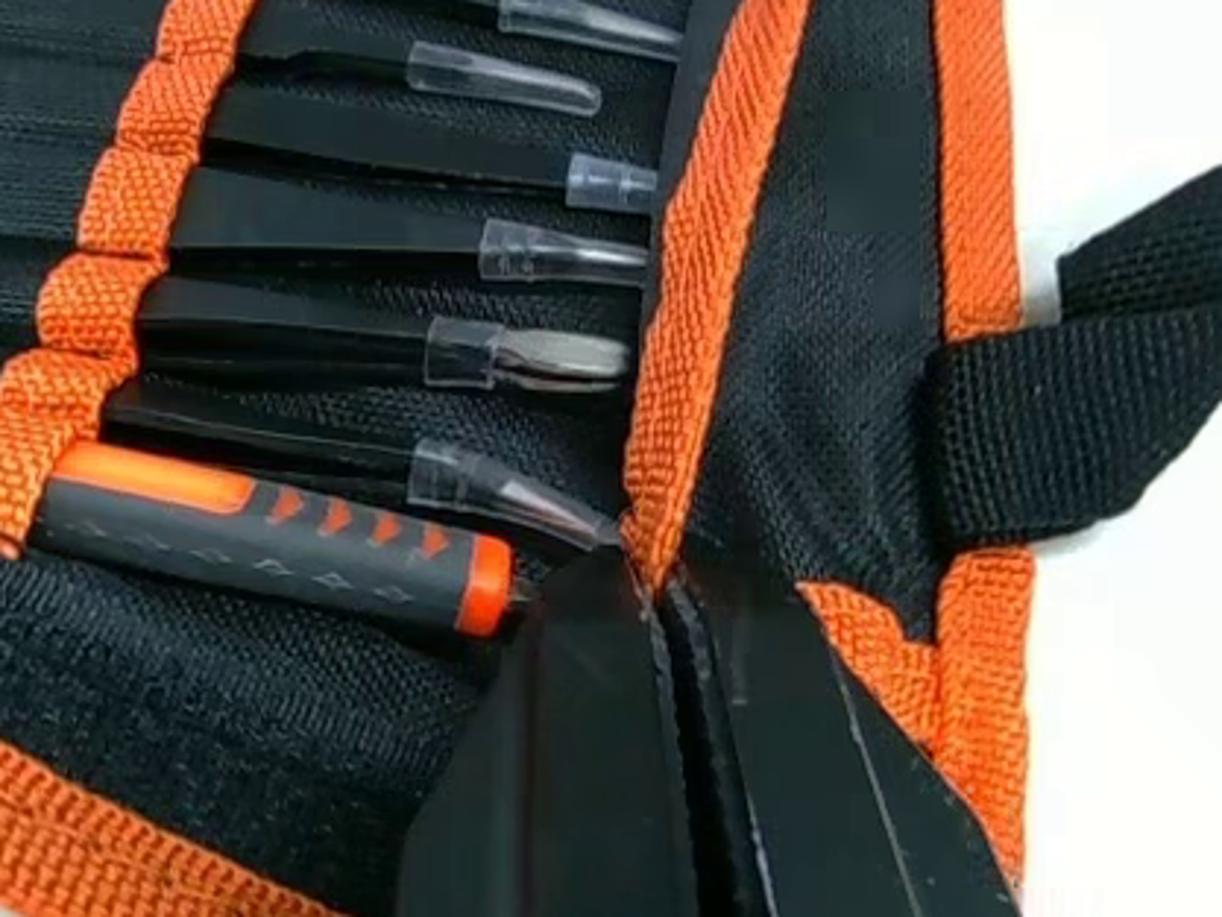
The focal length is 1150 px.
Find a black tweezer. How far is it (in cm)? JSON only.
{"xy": [177, 420], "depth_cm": 11.1}
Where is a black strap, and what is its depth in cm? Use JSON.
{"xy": [1056, 420], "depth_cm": 11.1}
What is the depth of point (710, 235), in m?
0.115
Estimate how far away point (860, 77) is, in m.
0.137
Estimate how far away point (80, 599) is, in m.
0.099
